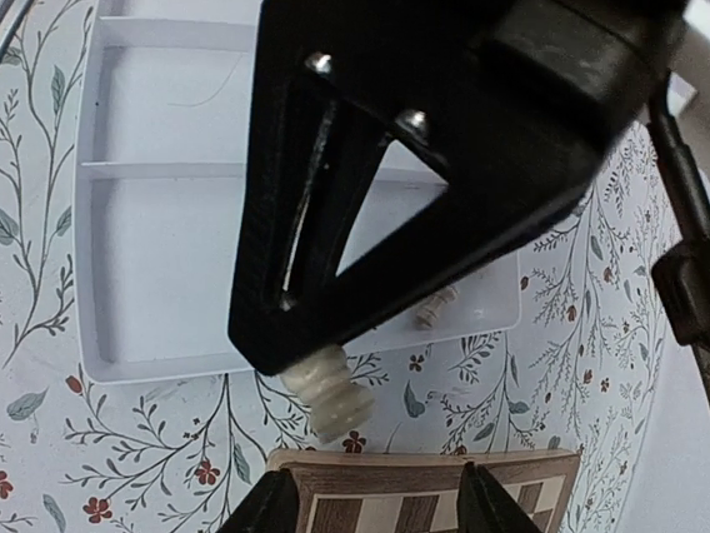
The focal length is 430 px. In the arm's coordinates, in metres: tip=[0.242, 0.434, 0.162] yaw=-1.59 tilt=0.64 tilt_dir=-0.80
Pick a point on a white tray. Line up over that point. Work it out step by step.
White tray: at (165, 100)
Where the gripper would land: (244, 365)
Error right in the picture ≈ -0.046 m
Error up in the picture ≈ 0.149 m
Picture right, in the arm's axes = (cos(yaw), sin(yaw)) = (cos(-1.59), sin(-1.59)) = (-0.019, -1.000)
Picture up, in the arm's axes = (-sin(yaw), cos(yaw)) = (1.000, -0.019)
Move = error right · picture right + error up · picture up = -0.046 · (-0.019, -1.000) + 0.149 · (1.000, -0.019) = (0.150, 0.043) m
New position = tip + move = (0.242, 0.434) + (0.150, 0.043) = (0.392, 0.477) m
Distance to move = √(0.150² + 0.043²) = 0.156 m
Lined up to begin with (within 0.02 m)? 0.156 ≥ 0.02, so no
